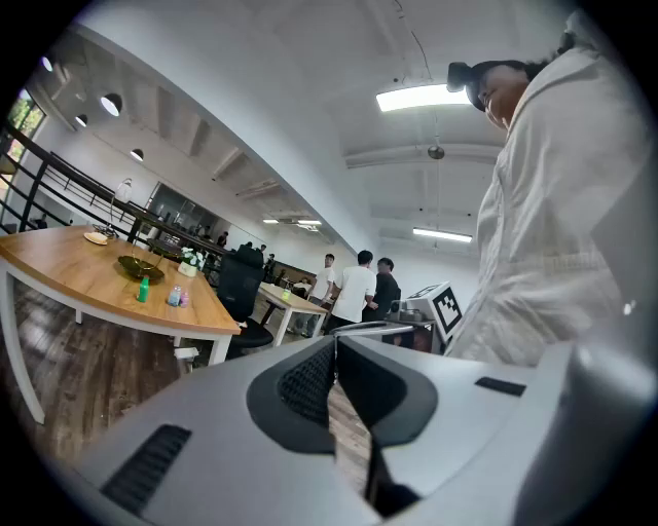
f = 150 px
<question>So how far away from us is the surface at (313, 128) in this picture?</question>
<answer>about 201cm</answer>
<question>What's the camera's distance to the surface at (309, 185)?</question>
<answer>about 226cm</answer>
<question>depth check: the surface at (273, 396) beyond the surface at (309, 183)?</question>
<answer>no</answer>
<question>Is the surface at (307, 119) at less than 420cm from the camera?</question>
<answer>yes</answer>
<question>Which is closest to the camera between the surface at (413, 171) and the surface at (461, 289)?</question>
<answer>the surface at (413, 171)</answer>
<question>dist the surface at (309, 183) to the surface at (461, 289)?</question>
<answer>about 417cm</answer>
